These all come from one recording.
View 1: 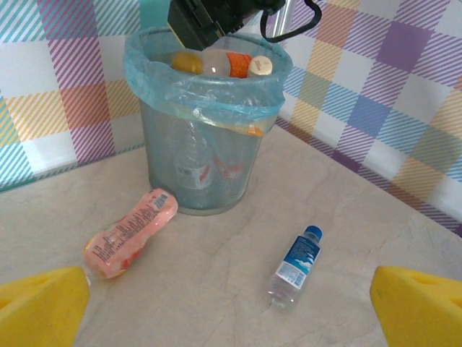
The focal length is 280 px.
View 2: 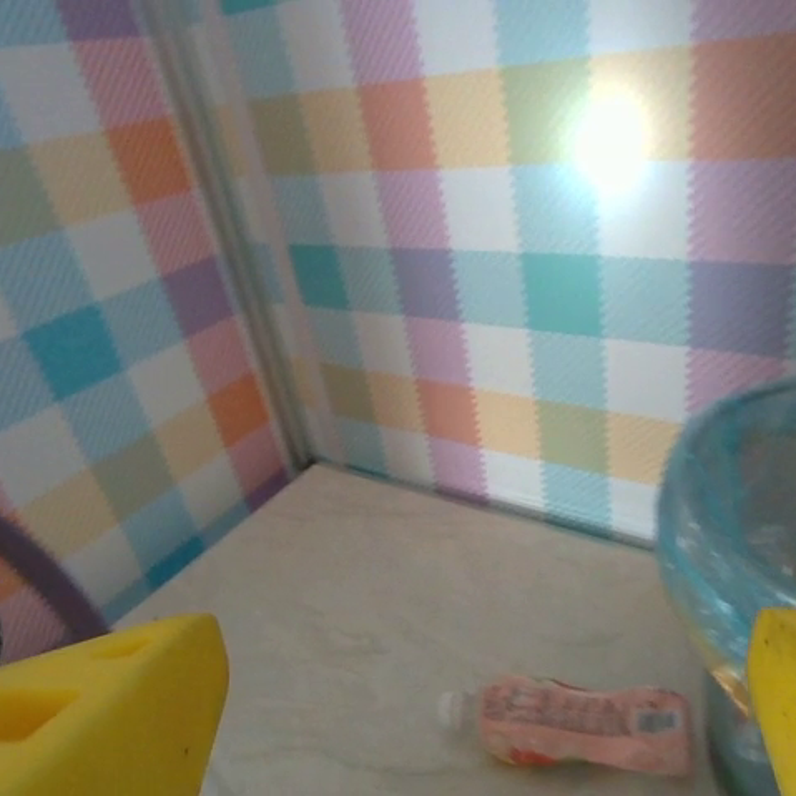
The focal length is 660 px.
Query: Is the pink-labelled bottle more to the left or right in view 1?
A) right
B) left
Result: B) left
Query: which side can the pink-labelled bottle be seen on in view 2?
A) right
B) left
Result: A) right
